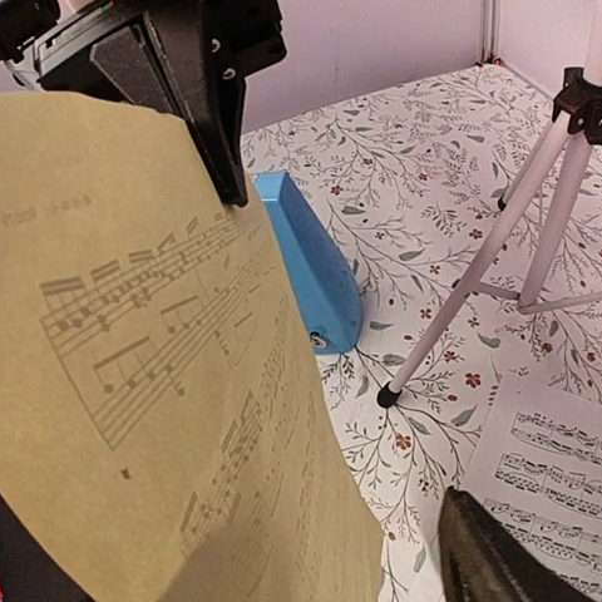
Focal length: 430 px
Prompt: What is the lateral distance, with direction, from the gripper tips to the stand at pixel (597, 113)?
(a) 16.5 cm right (b) 16.5 cm left
Response: a

Prompt: What distance lies between the sheet at pixel (566, 469) and the tips of the gripper?
(a) 56.9 cm (b) 90.2 cm (c) 35.9 cm (d) 142.9 cm
Response: c

Prompt: How big a vertical shift, in the gripper's own frame, aims the gripper at the tripod leg at pixel (554, 141)?
(a) 7.9 cm down (b) 7.9 cm up
Response: b

Prompt: Can you tell how far the tripod leg at pixel (554, 141) is from the camera?
(a) 45.2 cm (b) 64.5 cm (c) 22.2 cm (d) 31.7 cm
Response: c

Prompt: Given the gripper's current pointing direction, how far ahead of the fingertips is the stand at pixel (597, 113)?
(a) 11.5 cm (b) 16.8 cm
Response: b

Prompt: camera image wise should i go up or down to be aiming at the stand at pixel (597, 113)
(a) up (b) down
Response: a

